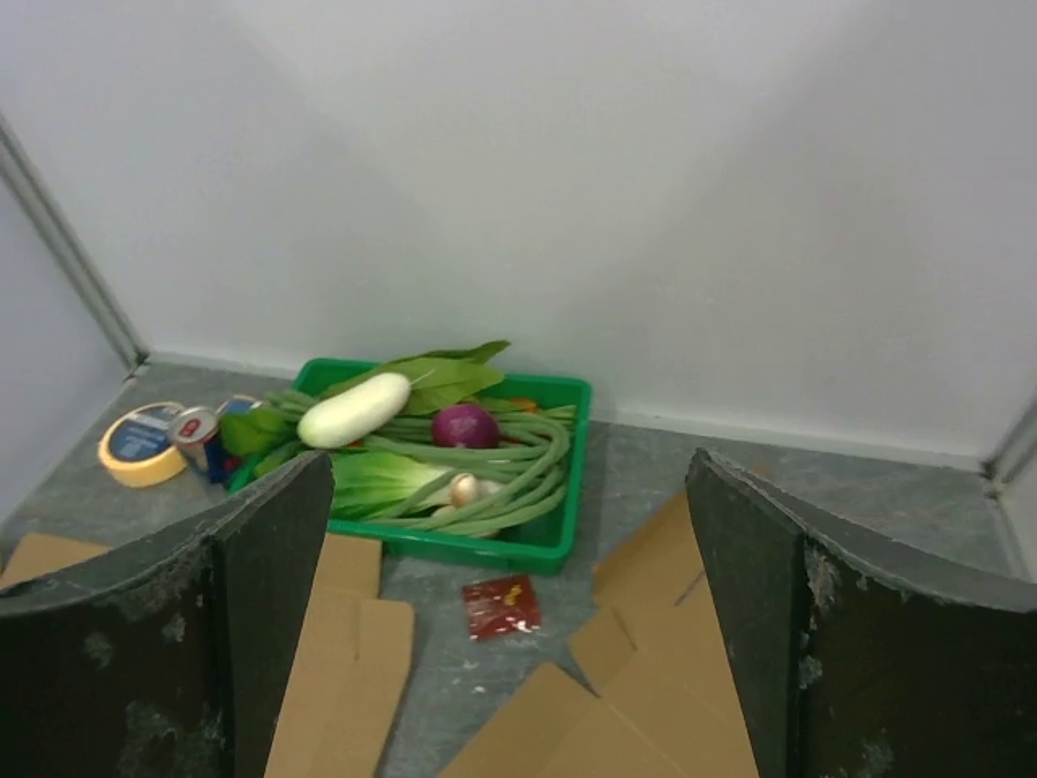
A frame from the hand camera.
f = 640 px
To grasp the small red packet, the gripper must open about 2.7 in.
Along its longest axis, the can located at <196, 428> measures 3.1 in.
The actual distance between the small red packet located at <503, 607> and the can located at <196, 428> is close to 14.1 in.
